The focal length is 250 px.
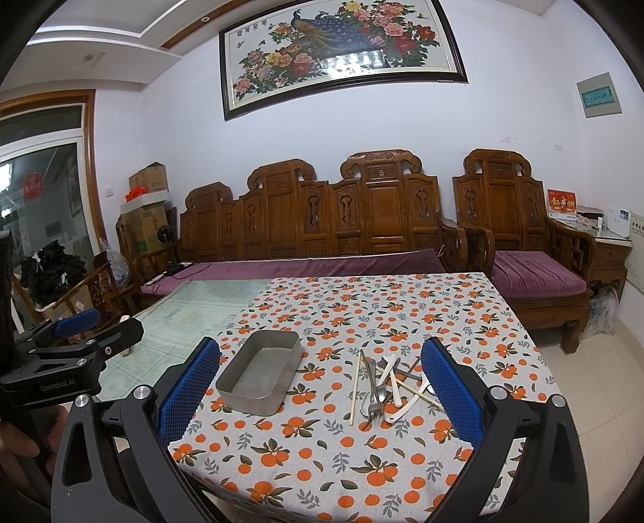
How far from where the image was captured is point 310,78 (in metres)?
1.349

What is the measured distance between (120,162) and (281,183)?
1814 millimetres

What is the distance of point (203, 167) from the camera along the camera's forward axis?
5.996 feet

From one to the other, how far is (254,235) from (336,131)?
3.091 feet

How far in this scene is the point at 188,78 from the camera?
1.543 metres

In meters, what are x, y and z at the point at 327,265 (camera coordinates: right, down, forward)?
(0.038, -0.034, 1.430)

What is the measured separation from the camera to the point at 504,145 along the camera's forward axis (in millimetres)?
1136

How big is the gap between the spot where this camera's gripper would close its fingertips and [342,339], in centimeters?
48.3

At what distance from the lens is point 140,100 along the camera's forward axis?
1.741 metres

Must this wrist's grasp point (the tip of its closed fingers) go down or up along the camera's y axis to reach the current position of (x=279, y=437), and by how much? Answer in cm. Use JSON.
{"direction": "down", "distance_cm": 24.1}

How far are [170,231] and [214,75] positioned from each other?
1431 millimetres

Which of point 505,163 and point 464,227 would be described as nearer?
point 464,227

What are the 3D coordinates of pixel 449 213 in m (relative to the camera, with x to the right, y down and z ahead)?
(0.833, -0.373, 1.415)

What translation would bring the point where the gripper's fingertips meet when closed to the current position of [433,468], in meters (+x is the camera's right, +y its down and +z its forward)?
(0.161, 0.245, 0.114)

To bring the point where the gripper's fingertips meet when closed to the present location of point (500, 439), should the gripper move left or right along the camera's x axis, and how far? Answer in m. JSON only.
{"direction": "right", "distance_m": 0.050}

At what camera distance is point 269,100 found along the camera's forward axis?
1.480m

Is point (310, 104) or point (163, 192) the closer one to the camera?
point (310, 104)

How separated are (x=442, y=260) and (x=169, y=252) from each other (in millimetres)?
2093

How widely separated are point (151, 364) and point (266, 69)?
1980mm

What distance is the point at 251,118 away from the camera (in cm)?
157.4

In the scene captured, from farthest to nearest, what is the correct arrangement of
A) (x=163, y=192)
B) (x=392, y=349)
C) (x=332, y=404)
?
(x=163, y=192)
(x=392, y=349)
(x=332, y=404)

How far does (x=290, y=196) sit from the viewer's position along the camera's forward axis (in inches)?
65.00

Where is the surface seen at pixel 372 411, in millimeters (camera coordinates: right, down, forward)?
(89, 238, 368)

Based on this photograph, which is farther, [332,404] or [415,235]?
[415,235]

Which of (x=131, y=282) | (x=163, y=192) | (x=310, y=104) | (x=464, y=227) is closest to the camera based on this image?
(x=464, y=227)

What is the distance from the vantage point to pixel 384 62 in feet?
3.856

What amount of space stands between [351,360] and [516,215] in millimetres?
1476
